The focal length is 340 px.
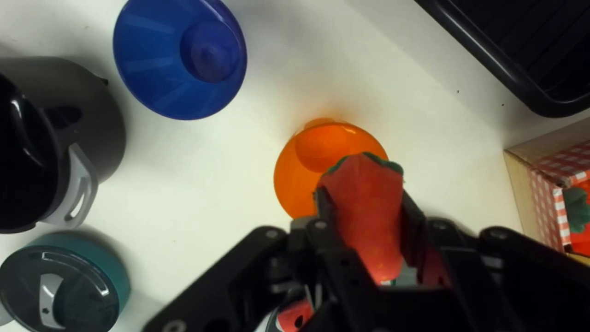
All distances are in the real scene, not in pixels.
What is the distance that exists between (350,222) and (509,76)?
196 millimetres

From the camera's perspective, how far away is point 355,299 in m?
0.082

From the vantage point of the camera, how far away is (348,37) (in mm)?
269

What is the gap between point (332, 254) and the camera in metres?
0.102

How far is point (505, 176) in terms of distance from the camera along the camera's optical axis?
309 mm

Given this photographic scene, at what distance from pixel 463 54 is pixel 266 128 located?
6.75 inches

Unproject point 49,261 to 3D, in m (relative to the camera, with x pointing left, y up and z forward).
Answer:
(0.223, -0.085, 0.305)

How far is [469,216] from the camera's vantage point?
0.323 metres

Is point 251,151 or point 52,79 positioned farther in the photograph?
point 251,151

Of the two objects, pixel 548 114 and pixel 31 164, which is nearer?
pixel 548 114

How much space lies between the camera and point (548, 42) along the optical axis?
26.8 cm

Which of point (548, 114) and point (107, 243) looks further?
point (107, 243)

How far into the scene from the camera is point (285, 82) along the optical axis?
0.921 ft

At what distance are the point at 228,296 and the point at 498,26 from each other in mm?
288

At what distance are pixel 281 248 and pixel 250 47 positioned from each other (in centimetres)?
20.2

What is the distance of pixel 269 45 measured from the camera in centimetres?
27.1

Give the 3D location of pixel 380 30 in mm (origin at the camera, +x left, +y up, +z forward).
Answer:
(-67, 108, 268)

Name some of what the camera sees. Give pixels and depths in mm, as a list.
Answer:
- orange cup (295, 177): 280 mm
